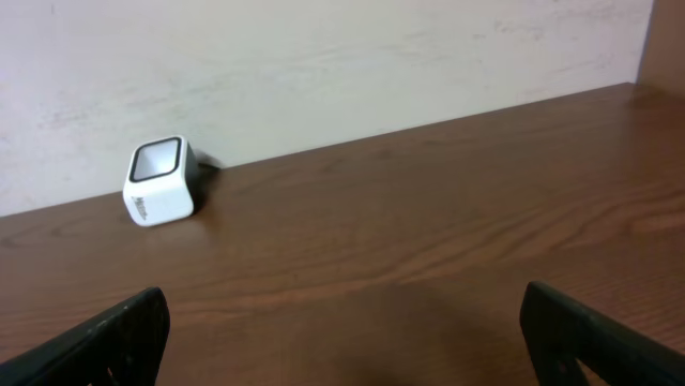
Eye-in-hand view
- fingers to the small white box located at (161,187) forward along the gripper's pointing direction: 35.6 centimetres
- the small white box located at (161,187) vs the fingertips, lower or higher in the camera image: higher
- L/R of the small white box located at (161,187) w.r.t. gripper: left
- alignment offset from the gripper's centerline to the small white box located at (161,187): 24.5 centimetres to the left / 11.8 centimetres down
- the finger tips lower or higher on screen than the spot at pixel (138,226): lower
